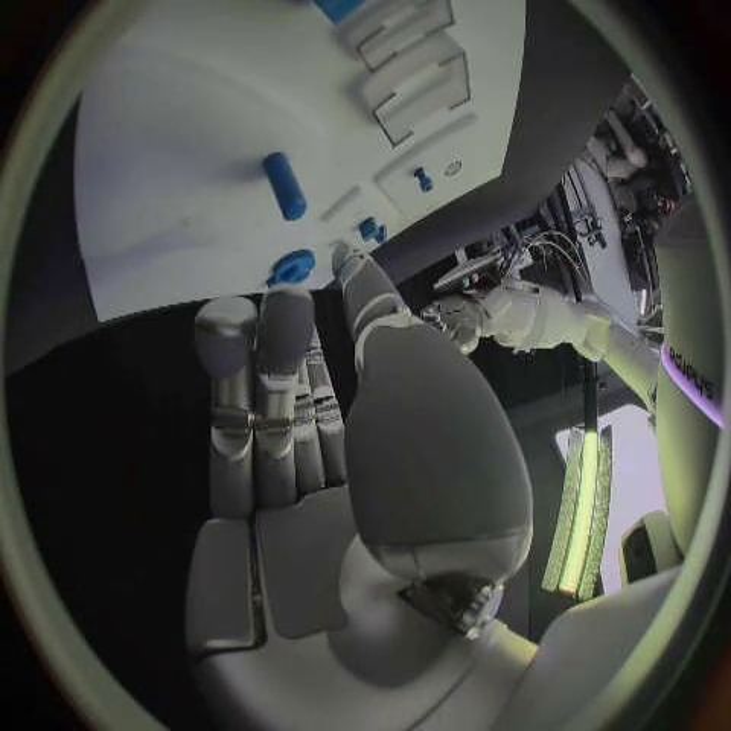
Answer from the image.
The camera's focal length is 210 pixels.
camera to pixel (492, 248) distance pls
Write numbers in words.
one hundred thirty-seven centimetres
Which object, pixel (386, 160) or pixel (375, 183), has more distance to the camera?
pixel (375, 183)
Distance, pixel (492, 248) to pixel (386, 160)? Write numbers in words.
one hundred seventy-one centimetres
